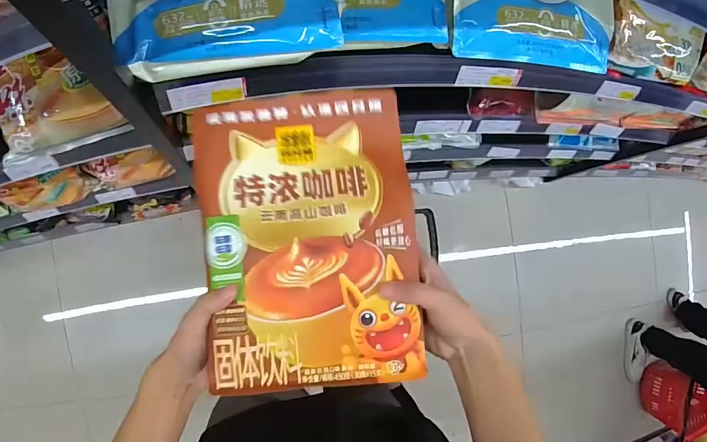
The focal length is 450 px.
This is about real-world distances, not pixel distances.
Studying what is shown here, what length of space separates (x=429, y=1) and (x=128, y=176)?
671 millimetres

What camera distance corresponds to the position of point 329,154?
0.424 meters

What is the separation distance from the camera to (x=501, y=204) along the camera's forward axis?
1.524 metres

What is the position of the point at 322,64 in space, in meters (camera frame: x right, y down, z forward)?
(-0.031, -0.192, 0.532)

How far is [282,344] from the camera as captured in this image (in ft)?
1.253

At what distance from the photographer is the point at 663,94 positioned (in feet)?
2.192

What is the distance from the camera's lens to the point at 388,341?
1.292 feet

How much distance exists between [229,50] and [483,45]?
296 mm

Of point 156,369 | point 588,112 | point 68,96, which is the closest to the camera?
point 156,369

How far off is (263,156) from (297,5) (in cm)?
17.3

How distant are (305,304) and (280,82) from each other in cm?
29.0

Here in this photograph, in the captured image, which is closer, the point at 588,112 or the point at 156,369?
the point at 156,369

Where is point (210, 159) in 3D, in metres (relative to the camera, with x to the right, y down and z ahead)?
(-0.130, -0.060, 0.406)

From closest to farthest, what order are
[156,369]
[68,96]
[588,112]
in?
[156,369], [68,96], [588,112]

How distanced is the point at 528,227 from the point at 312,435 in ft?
4.261

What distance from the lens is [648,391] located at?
59.02 inches

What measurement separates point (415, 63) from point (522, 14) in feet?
0.512

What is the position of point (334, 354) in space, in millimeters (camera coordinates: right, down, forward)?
(-15, 118, 388)

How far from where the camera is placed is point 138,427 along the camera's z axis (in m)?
0.359

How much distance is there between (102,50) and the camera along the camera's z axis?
37.0 centimetres

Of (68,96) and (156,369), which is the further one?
(68,96)

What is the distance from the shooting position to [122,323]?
3.975 feet
